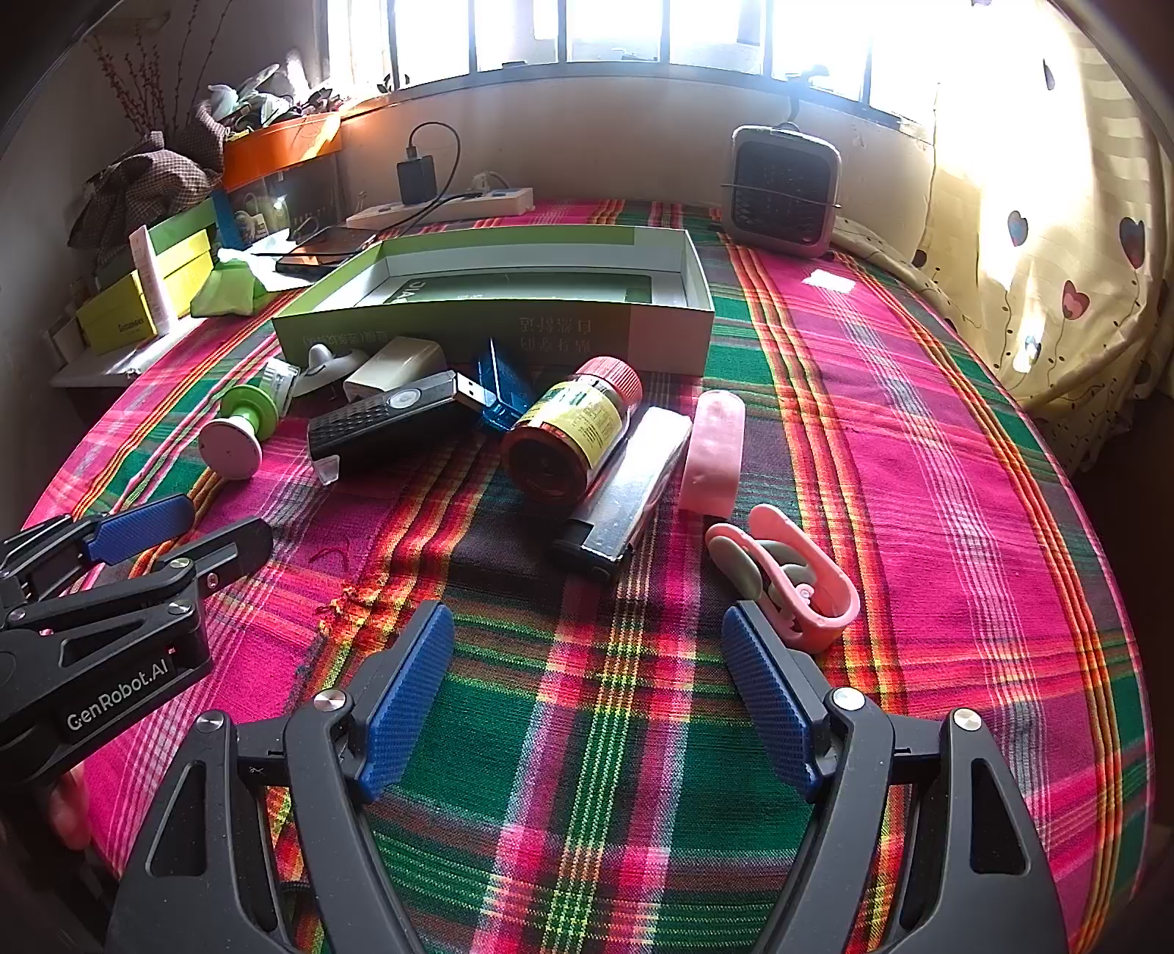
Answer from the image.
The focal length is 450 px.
With respect to the pink clip, the pill bottle is positioned to the left in the frame.
the location of the pink tube at x=712, y=459 relative to the pill bottle at x=573, y=434, in camera left/right, up/down, forward/back: 4.4 cm right, 0.7 cm down and 0.4 cm forward
